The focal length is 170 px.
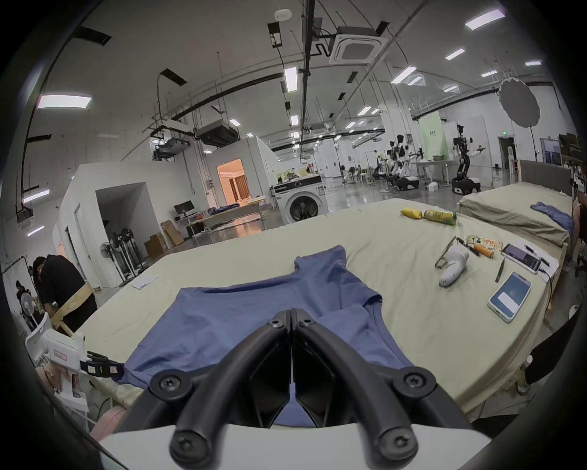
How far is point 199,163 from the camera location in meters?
5.834

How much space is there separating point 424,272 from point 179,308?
0.736m

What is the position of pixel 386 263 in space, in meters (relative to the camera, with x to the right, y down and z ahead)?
(0.265, 0.082, 0.450)

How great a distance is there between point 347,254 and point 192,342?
0.527 meters

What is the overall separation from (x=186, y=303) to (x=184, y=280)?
24.8 cm

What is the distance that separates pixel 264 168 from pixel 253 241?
624.3 centimetres

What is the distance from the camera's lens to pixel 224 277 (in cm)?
63.3

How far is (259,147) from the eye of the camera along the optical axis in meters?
6.269

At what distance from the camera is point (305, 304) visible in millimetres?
392

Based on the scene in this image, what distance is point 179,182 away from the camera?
18.277ft

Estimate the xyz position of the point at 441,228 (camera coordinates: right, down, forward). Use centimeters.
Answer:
(58.7, -2.8, 52.7)

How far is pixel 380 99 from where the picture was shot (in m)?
5.010

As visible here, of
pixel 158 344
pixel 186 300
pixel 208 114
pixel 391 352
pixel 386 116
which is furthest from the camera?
pixel 208 114

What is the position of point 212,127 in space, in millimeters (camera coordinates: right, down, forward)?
(-2694, -3565, 4625)

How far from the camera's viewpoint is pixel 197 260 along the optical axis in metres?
0.929

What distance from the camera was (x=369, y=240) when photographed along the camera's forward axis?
2.039ft

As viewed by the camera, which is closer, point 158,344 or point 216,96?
point 158,344

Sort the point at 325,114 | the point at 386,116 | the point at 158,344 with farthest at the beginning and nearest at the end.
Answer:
the point at 325,114 → the point at 386,116 → the point at 158,344

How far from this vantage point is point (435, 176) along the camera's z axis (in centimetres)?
413.8

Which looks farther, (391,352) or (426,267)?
(426,267)

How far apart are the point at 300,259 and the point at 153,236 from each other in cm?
573.2

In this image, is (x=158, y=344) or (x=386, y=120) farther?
(x=386, y=120)

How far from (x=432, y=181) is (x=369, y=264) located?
5.091 m
